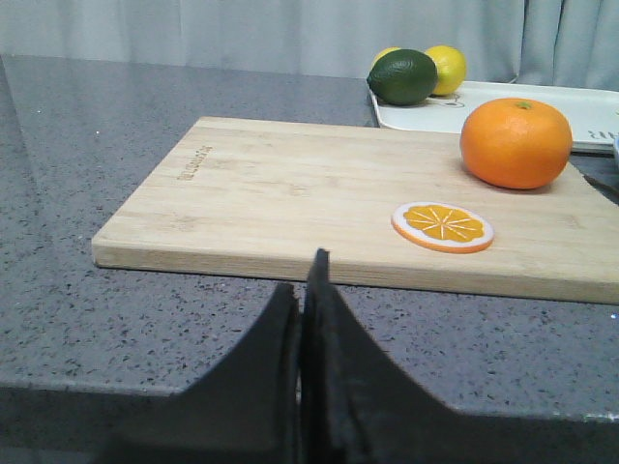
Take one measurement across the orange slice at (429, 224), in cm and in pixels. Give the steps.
Actual size ≈ 5.7 cm
Edges: (392, 216), (492, 238)
Size in pixels = √((492 − 392)² + (238 − 216)²) = 102 px
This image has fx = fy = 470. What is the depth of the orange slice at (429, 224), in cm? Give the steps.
Distance = focal length × actual size ÷ size in pixels = 470 × 5.7 ÷ 102 = 26.3 cm
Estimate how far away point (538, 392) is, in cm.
19.7
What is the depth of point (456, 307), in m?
0.24
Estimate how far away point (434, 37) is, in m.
0.73
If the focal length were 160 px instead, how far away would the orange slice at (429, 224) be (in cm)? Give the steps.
Distance = focal length × actual size ÷ size in pixels = 160 × 5.7 ÷ 102 = 8.9 cm
